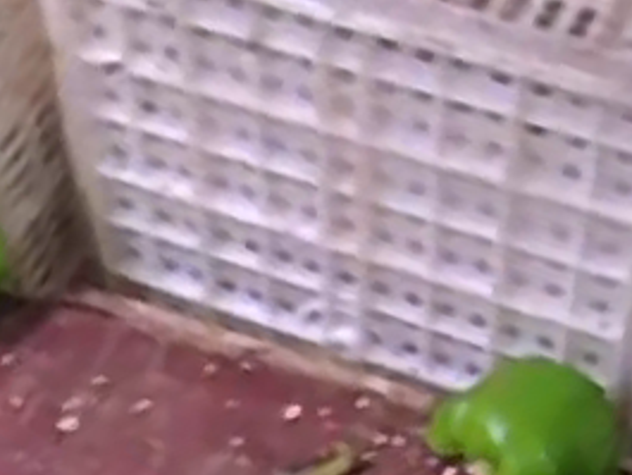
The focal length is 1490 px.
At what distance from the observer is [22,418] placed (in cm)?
79.1

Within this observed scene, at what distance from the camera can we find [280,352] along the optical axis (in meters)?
0.833

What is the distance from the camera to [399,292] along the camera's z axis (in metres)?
0.827

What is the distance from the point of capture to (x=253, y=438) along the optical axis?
77.9 cm

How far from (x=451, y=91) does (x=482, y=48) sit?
3.4cm

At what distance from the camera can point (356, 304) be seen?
33.19 inches

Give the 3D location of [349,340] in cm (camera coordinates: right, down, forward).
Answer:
(1.9, 6.0, 86.0)

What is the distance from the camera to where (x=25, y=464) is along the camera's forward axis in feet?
2.528

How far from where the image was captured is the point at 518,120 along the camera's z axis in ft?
2.257

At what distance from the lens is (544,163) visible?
2.288 ft

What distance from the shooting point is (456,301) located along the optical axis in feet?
2.647

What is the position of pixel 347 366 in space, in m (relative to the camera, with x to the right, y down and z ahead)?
(0.018, 0.073, 0.838)

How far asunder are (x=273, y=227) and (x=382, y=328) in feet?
0.281

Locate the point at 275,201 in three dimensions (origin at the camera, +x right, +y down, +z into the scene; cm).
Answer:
(-2.2, -2.0, 81.6)
